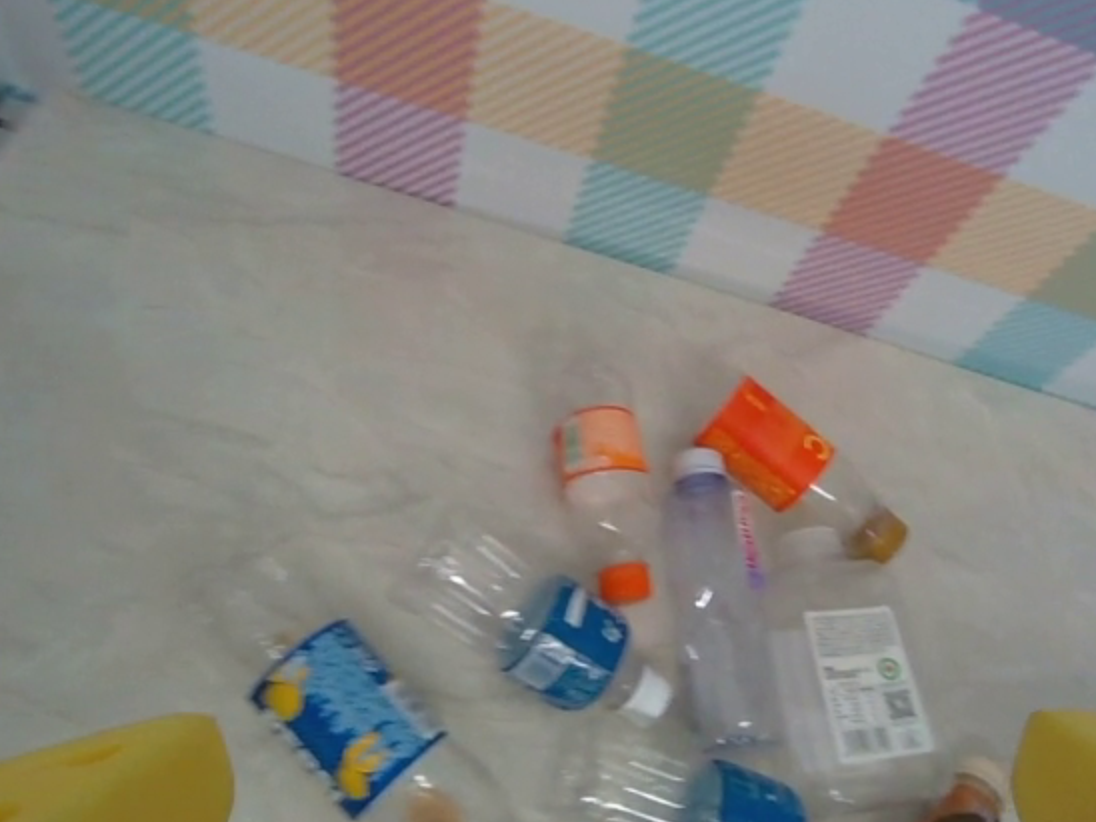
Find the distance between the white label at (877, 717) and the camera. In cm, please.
Somewhere near 43.5 centimeters.
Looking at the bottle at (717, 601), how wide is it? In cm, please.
Maybe 4.6 centimeters.
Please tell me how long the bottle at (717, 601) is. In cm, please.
Roughly 17.7 centimeters at its longest.
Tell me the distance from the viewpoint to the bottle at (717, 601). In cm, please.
45.0 centimeters from the camera.
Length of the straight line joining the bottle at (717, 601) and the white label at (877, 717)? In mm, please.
108 millimeters
